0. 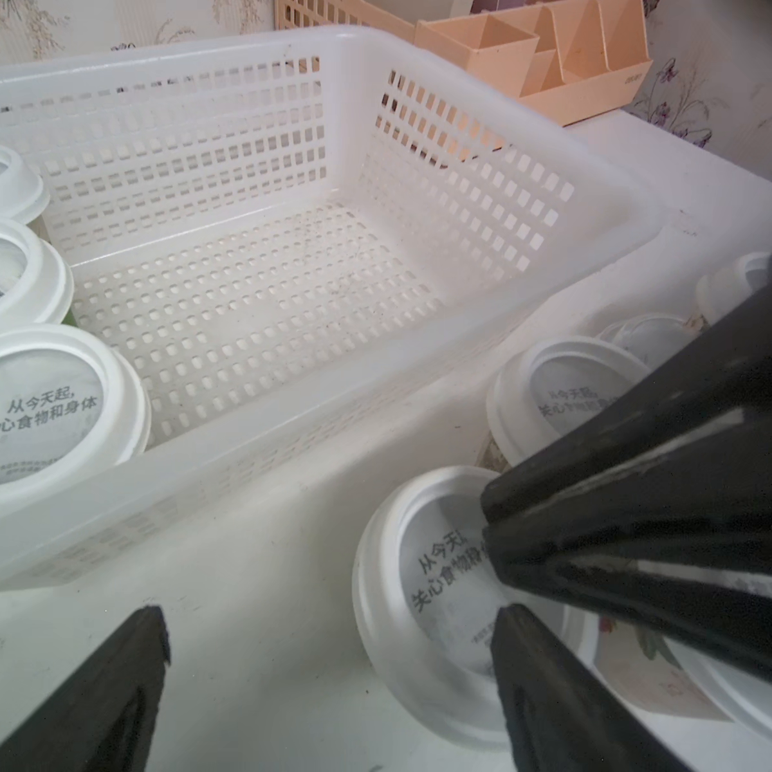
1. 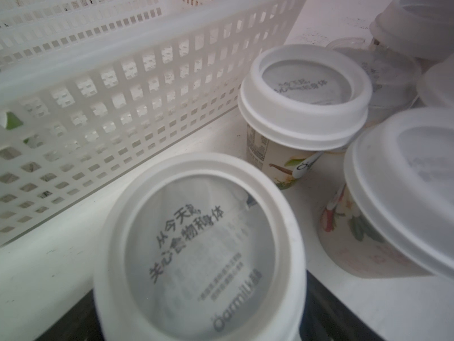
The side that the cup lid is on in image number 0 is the left.
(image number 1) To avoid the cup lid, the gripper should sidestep left.
